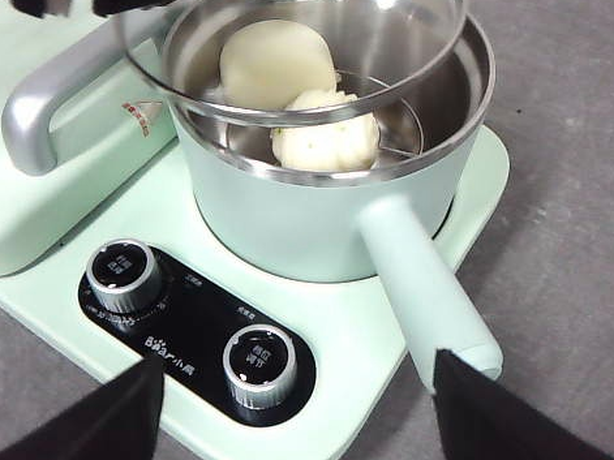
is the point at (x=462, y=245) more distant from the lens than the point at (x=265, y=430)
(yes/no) Yes.
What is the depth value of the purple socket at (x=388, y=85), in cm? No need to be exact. No purple socket visible.
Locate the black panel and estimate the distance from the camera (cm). (x=197, y=332), 29 cm
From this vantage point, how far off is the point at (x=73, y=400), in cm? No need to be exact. 32
